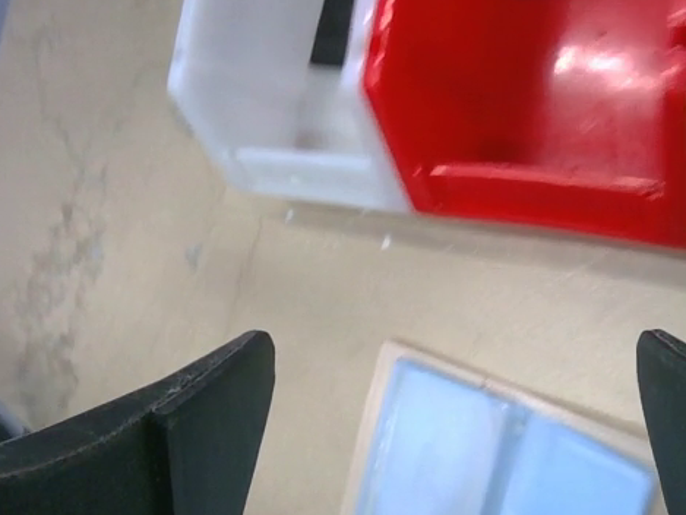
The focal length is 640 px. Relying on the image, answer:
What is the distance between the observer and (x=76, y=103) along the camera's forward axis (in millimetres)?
535

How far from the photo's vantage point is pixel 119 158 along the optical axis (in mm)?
488

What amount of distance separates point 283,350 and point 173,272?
0.11 m

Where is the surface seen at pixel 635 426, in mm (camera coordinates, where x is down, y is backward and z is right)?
(67, -235, 116)

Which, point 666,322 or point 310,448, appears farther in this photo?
point 310,448

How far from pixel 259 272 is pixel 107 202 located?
0.17 m

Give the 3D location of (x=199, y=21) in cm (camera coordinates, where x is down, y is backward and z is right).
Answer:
(-11.1, -31.9, -6.5)

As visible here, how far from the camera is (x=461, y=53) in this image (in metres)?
0.27

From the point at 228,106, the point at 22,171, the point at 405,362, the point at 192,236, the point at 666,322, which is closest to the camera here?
the point at 666,322

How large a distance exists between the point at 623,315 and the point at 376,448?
138mm

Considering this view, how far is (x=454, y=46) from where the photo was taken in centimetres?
26.5

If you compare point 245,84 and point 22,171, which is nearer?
point 245,84

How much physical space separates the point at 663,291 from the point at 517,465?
9.4cm

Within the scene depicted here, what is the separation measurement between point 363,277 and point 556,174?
0.442ft

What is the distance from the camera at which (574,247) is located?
10.24 inches

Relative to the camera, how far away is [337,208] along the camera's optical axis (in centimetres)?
35.0

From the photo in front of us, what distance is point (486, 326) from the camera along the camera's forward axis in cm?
28.4

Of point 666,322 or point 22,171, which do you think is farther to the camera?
point 22,171

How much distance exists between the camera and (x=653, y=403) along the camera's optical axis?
4.98 inches

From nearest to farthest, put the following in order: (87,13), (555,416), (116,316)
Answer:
(555,416), (116,316), (87,13)

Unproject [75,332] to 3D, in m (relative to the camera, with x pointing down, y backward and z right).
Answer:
(0.055, -0.501, -0.190)

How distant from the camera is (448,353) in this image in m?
0.29

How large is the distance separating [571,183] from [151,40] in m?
0.36
